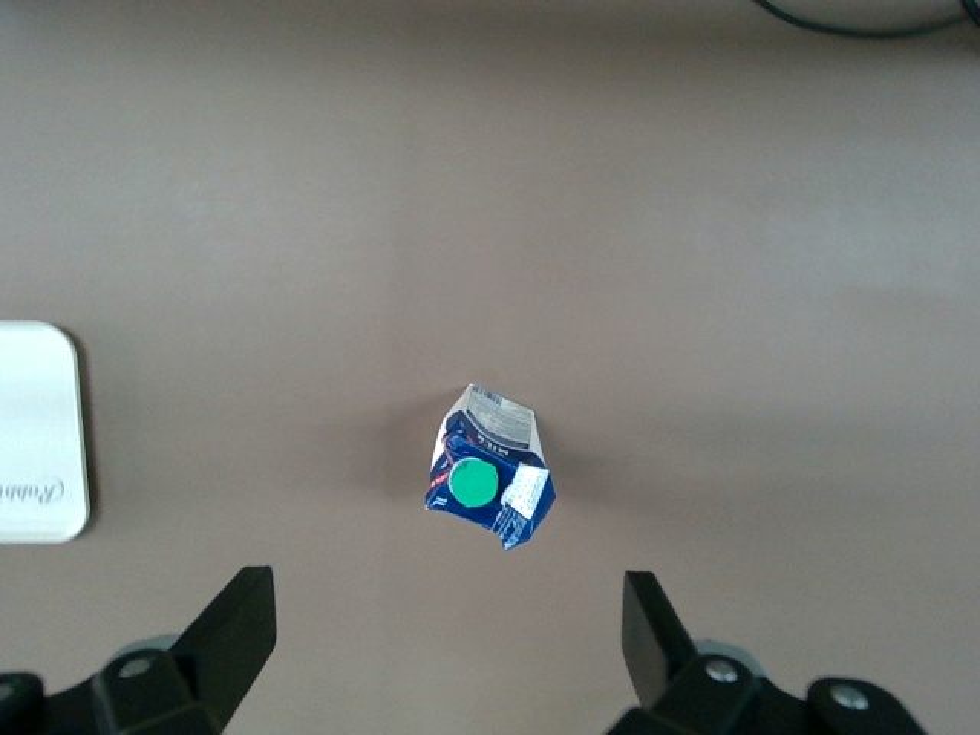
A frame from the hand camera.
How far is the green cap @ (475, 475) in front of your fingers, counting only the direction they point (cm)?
23.5 centimetres forward.
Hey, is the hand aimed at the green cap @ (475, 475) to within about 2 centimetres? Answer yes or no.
no
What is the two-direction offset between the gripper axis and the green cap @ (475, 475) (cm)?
0.1 centimetres right and 3.9 centimetres down.
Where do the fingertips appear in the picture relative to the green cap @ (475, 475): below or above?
Below.
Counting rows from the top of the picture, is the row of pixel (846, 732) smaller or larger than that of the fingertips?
Larger.
